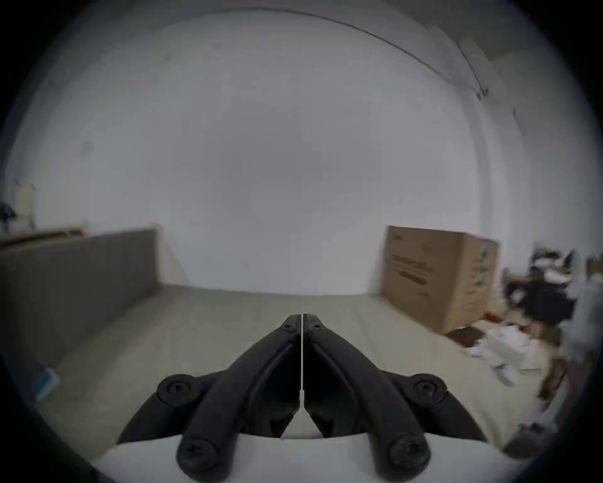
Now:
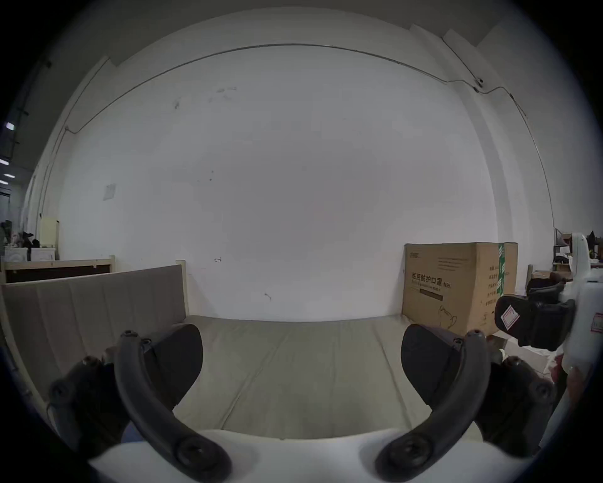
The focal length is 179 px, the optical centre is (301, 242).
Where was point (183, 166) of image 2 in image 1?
[167, 123]
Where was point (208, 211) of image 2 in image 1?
[188, 171]
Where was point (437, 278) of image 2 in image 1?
[420, 262]
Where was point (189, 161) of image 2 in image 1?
[174, 118]
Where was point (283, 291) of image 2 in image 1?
[262, 261]
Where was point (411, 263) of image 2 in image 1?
[393, 245]
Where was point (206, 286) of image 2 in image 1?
[181, 253]
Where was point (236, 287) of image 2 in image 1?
[213, 255]
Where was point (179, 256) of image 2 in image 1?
[154, 218]
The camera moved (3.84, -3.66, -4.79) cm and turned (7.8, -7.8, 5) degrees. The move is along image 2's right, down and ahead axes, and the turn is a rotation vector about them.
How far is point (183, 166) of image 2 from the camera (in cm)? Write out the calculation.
In image 1: (167, 123)
Lens distortion: too large to triangulate
Depth by eye ≈ 108.6 cm
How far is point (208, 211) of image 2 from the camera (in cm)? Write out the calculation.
In image 1: (188, 171)
Lens distortion: too large to triangulate
Depth by eye ≈ 108.3 cm
